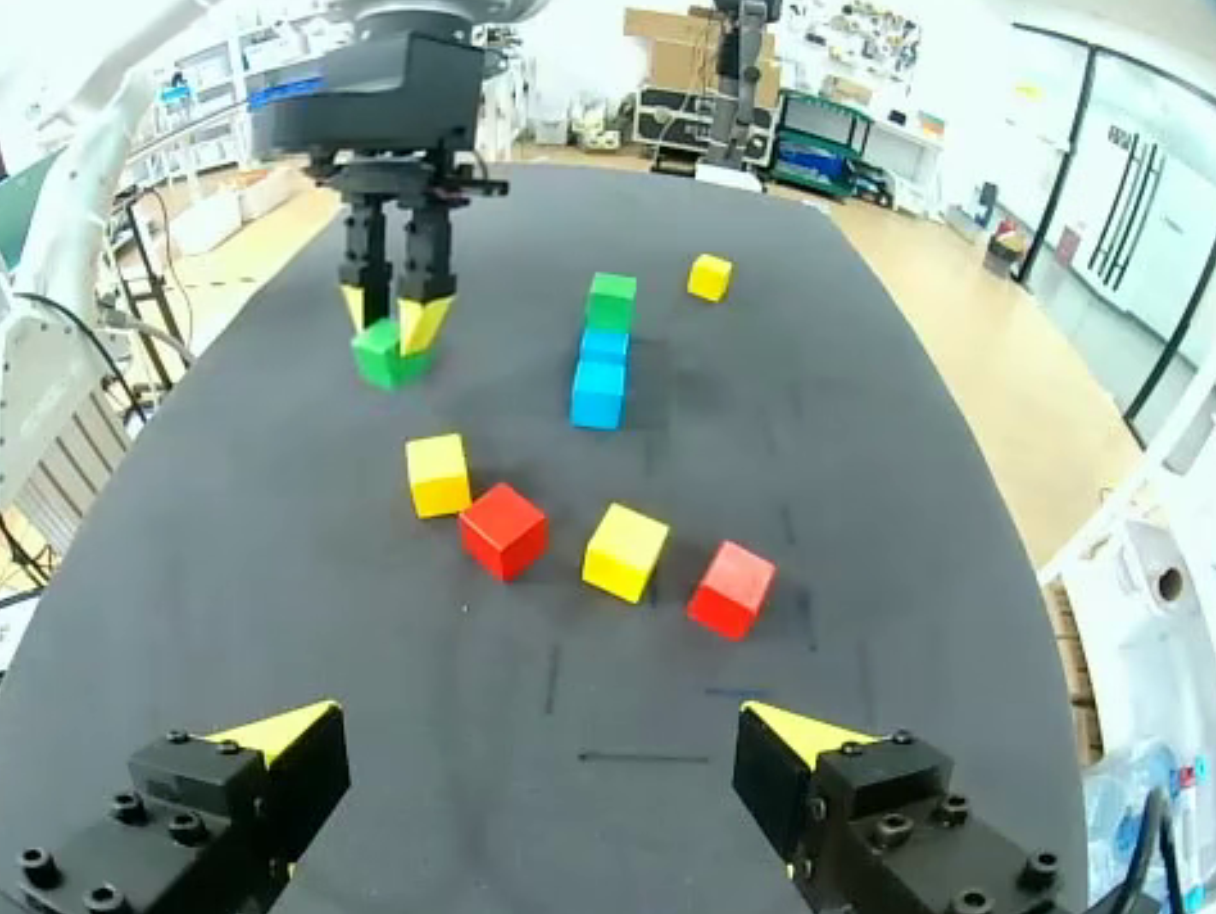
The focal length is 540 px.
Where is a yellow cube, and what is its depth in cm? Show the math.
Location: (627, 545)
Endpoints: (605, 588), (640, 517)
Apparent span = √((640 − 605)² + (588 − 517)²) = 79 px
True span ≈ 3.8 cm
Distance from the camera = focal length × true span ÷ apparent span = 540 × 3.8 ÷ 79 = 26.0 cm
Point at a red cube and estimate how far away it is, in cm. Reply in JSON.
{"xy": [729, 596], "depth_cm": 23.3}
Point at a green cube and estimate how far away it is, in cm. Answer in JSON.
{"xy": [380, 360], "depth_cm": 29.2}
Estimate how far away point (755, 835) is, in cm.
19.4
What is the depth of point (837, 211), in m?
2.91
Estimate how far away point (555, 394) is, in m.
0.35
